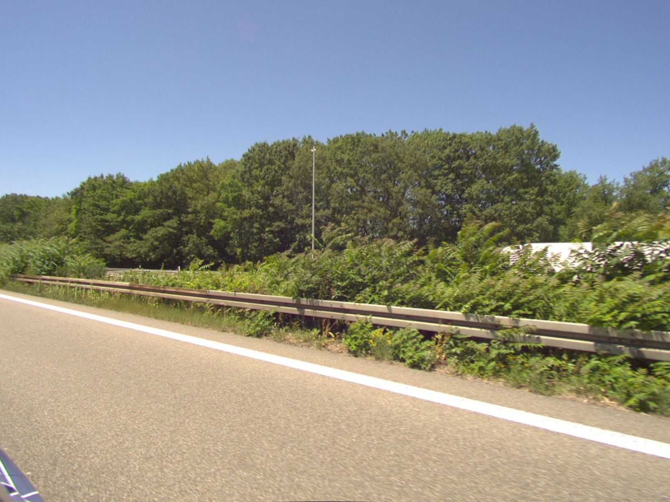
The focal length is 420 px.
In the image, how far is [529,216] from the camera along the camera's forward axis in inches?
2178

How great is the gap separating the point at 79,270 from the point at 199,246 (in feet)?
180

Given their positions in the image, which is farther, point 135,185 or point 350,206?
point 135,185

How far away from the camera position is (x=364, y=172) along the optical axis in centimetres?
6559

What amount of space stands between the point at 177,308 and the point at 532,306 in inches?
344

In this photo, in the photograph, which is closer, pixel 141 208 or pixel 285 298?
pixel 285 298

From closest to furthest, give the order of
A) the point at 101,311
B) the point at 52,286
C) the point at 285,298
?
the point at 285,298 → the point at 101,311 → the point at 52,286

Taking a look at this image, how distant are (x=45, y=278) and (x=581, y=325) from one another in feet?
62.4

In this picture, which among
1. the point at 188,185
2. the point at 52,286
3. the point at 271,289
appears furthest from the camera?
the point at 188,185

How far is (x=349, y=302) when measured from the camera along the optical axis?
7.62 meters

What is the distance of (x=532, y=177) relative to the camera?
60581 mm

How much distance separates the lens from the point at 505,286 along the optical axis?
546cm

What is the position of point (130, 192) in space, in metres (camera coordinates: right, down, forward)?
(-38.43, -10.66, 77.52)

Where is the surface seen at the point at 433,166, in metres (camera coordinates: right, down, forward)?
(14.11, -11.79, 60.06)

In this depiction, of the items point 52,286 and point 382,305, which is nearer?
point 382,305

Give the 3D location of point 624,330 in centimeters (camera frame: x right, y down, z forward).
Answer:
(312, 83, 456)

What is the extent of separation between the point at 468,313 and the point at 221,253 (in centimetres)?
7116

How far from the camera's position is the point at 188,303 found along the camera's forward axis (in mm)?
10792

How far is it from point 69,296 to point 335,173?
189 ft

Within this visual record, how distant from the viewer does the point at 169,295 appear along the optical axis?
1061 centimetres

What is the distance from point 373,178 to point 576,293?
184 ft

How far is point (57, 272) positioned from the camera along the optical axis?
55.0 ft

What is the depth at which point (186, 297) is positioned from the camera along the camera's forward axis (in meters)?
10.1
